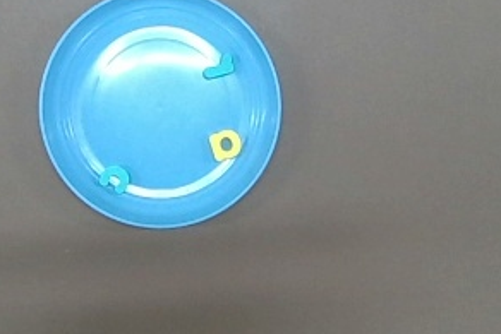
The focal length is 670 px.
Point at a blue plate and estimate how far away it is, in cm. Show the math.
Position in the image: (139, 100)
Edges: (74, 23), (246, 195)
Apparent size = √((246 − 74)² + (195 − 23)²) = 243 px
Physical size ≈ 20.0 cm
Depth = focal length × physical size ÷ apparent size = 670 × 20.0 ÷ 243 = 55.1 cm
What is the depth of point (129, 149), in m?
0.565
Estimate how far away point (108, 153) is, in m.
0.564
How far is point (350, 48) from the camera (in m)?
0.568
